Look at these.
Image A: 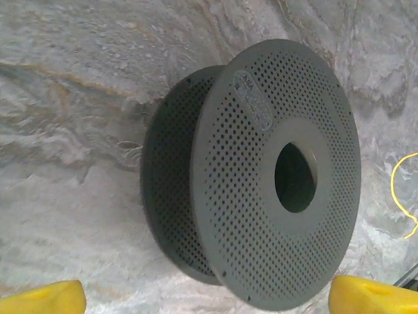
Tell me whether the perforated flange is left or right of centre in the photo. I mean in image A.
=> Right.
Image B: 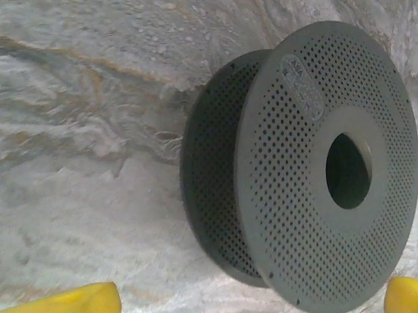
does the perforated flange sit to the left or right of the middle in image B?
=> Right.
